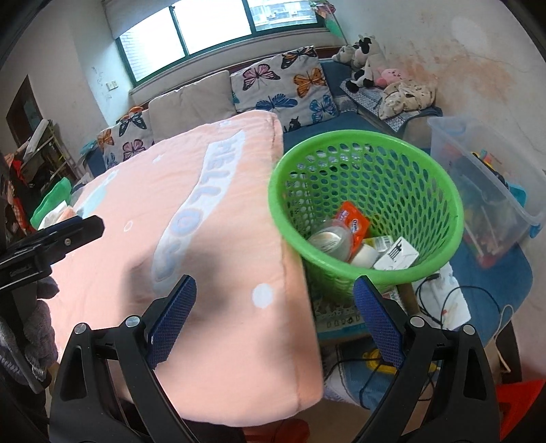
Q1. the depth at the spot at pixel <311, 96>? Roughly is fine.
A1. 104 cm.

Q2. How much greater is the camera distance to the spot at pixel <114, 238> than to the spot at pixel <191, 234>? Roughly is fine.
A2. 4 cm.

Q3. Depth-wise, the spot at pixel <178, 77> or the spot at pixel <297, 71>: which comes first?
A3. The spot at pixel <297, 71>.

